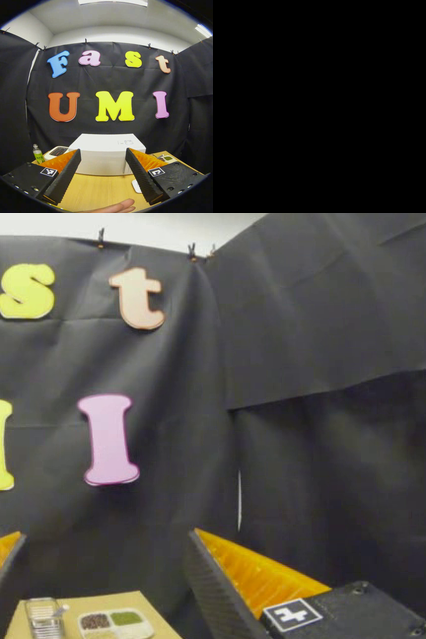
### Is the point at (237, 509) more distant from the camera than 500 mm?
[a] No [b] Yes
b

### Need to know if the small metal container at (46, 620) is further from the camera than the point at (263, 549).
[a] Yes [b] No
b

### How much more distant from the viewpoint is the point at (224, 441) than the point at (306, 452)?
[a] 210 mm [b] 84 mm [c] 133 mm
a

